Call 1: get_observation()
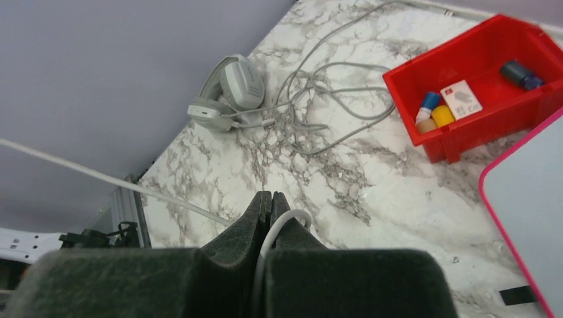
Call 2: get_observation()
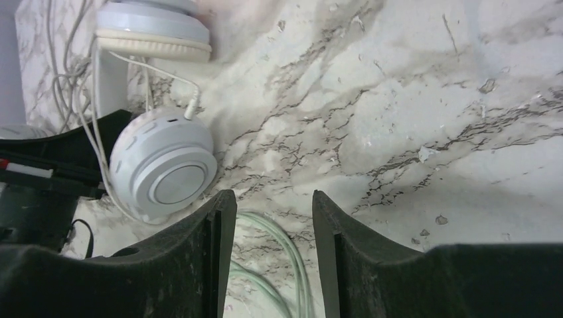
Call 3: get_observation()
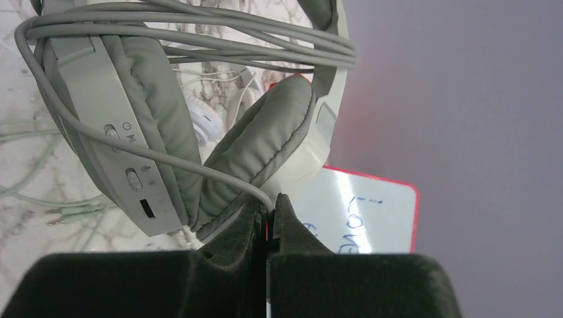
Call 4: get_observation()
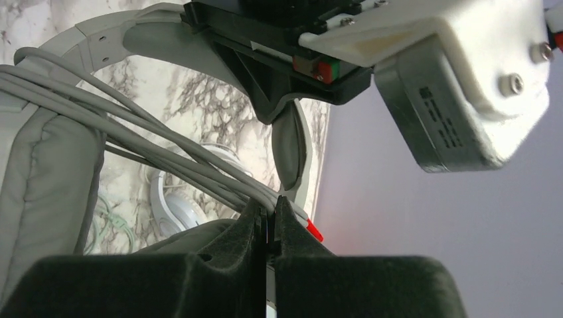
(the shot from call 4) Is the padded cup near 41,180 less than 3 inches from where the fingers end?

no

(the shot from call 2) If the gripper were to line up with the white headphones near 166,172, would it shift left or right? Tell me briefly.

Confirmed: left.

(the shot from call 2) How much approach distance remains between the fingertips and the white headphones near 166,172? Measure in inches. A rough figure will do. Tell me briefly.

Roughly 2 inches.

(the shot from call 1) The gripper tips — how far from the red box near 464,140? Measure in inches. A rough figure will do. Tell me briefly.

Around 11 inches, I'd say.

